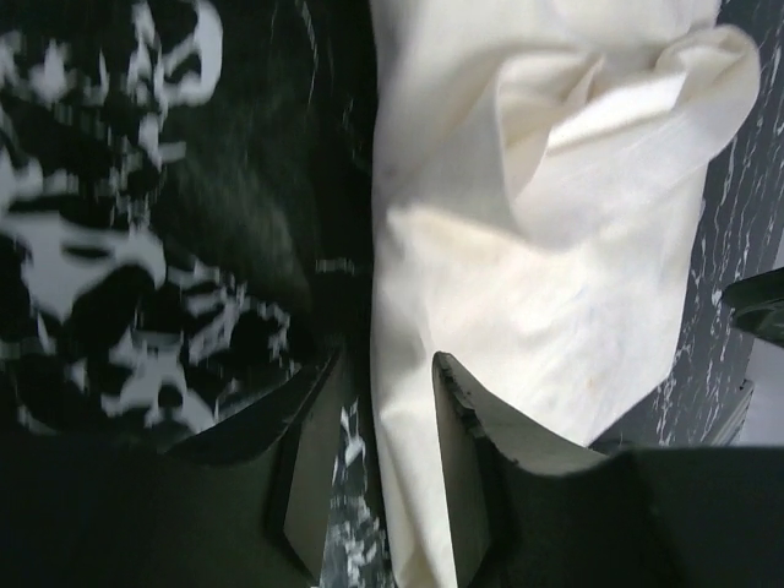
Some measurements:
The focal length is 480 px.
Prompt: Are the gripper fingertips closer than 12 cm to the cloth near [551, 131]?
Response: Yes

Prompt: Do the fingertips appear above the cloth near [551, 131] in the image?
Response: No

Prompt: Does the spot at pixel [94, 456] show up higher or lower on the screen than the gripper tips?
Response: Lower

